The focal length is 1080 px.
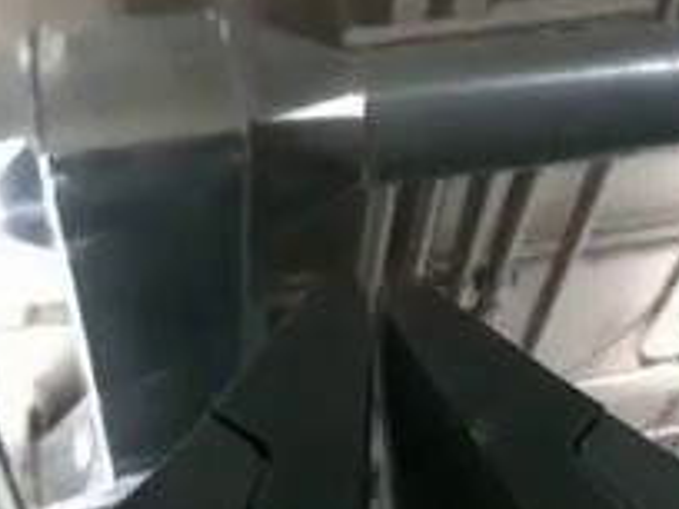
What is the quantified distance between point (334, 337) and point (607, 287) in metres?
4.05

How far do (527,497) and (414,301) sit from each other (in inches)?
1.35

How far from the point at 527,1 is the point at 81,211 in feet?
3.88

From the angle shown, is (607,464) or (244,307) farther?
(244,307)

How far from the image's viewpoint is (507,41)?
2.52 metres

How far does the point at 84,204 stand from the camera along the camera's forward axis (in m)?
2.30

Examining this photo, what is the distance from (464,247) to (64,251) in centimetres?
152.5

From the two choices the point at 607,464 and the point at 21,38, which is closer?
the point at 607,464

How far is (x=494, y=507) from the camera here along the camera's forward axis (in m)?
0.07

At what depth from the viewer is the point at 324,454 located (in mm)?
71

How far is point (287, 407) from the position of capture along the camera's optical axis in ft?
0.25

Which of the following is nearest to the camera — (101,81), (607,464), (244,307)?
(607,464)

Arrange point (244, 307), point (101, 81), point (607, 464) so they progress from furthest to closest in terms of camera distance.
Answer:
1. point (244, 307)
2. point (101, 81)
3. point (607, 464)

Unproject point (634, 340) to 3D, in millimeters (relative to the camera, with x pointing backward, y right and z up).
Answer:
(-4402, 1161, -330)

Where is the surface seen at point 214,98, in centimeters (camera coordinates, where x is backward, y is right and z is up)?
(-228.8, -26.8, 33.7)

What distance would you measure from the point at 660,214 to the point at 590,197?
0.42m

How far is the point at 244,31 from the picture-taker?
244.1 cm

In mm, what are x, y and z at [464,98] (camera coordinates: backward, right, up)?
(-2444, 280, 357)

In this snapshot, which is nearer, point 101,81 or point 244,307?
point 101,81

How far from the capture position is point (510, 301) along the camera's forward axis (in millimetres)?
3923

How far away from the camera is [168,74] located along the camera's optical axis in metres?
2.32

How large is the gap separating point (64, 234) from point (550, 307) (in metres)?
2.13

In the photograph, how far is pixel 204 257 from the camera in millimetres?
2548
